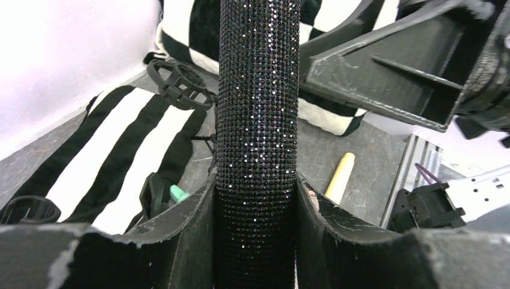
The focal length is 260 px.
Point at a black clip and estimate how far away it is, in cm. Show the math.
Position in the image: (179, 90)
Edge pixels: (151, 60), (208, 109)
Size in pixels = √((208 - 151)² + (109 - 60)²) = 75 px
Physical size ≈ 9.5 cm
Distance = focal length × physical size / size in pixels = 260 × 9.5 / 75 = 32.9 cm
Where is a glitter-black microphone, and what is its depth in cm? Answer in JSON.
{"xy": [255, 220], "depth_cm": 8.2}
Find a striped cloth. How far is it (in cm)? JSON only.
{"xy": [130, 141], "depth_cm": 53.7}
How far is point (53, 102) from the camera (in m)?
0.572
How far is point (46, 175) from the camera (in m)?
0.464
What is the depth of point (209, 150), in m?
0.597
